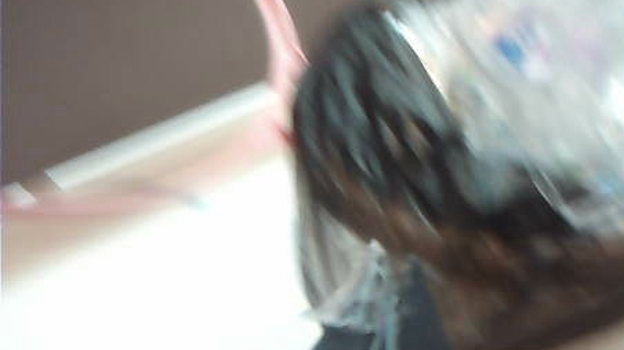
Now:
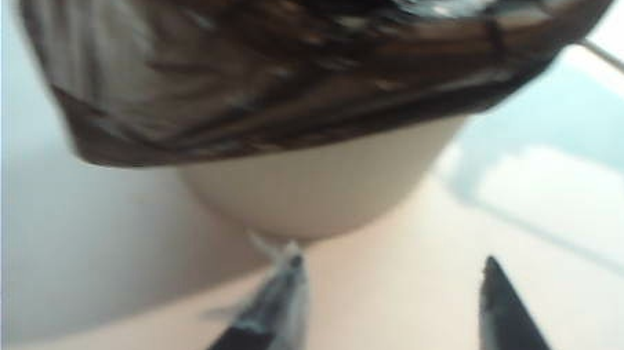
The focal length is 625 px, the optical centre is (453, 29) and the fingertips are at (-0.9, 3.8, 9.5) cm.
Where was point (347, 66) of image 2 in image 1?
[553, 294]
